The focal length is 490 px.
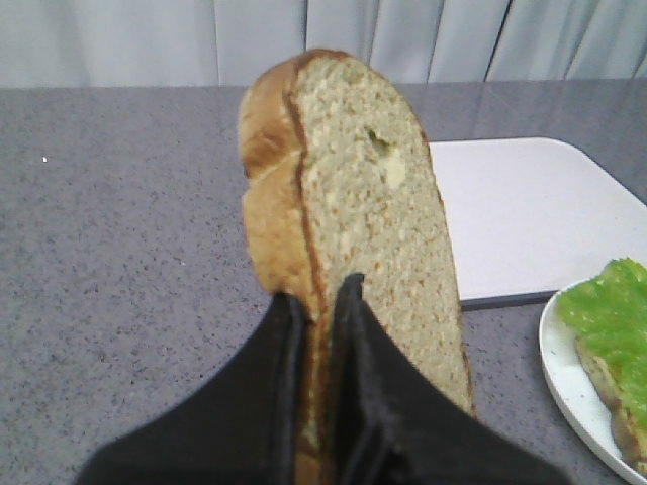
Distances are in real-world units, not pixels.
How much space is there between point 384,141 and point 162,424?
0.117m

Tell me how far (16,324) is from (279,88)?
1.002 feet

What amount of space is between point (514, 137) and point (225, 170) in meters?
0.352

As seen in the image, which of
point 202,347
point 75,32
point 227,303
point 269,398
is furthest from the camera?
point 75,32

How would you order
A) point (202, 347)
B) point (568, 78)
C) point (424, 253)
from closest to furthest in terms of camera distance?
1. point (424, 253)
2. point (202, 347)
3. point (568, 78)

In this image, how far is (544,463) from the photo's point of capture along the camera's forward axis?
0.061m

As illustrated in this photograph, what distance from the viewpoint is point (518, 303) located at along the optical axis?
1.251 ft

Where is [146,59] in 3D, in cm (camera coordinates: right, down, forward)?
(-22.6, -20.4, 63.3)

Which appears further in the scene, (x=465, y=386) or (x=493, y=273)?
(x=493, y=273)

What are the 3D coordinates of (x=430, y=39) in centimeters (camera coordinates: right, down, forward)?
(15.0, -25.6, 70.7)

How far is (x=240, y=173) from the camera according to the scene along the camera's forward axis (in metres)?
0.502

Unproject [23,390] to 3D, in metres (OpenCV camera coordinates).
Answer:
(-0.180, 0.102, 0.299)

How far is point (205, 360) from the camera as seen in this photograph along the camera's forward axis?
1.066 ft

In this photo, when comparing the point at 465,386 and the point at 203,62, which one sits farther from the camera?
the point at 203,62

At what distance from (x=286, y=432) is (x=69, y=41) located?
0.655 meters

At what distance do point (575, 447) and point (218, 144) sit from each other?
423mm

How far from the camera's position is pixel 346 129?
0.466 ft

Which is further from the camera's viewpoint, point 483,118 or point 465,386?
point 483,118

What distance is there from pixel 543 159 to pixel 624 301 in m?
0.248

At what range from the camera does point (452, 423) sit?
7.0 cm

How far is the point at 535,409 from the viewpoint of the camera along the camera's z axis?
1.023ft

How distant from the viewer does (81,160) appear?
0.498 m

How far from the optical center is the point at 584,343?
332 mm
